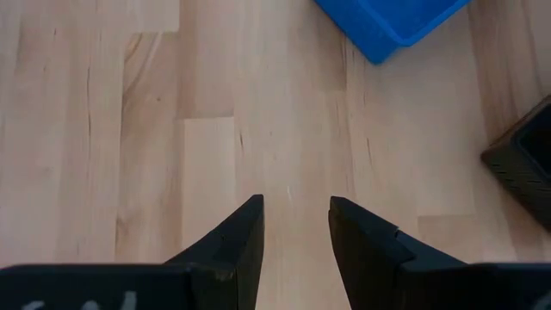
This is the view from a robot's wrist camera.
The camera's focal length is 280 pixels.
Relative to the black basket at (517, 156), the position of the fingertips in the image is lower.
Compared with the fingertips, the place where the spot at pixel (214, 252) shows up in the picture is lower.
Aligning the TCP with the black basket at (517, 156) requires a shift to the right.
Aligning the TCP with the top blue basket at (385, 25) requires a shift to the right.
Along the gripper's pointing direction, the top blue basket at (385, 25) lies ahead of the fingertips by 0.10 meters.
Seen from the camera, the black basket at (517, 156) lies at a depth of 0.18 meters.
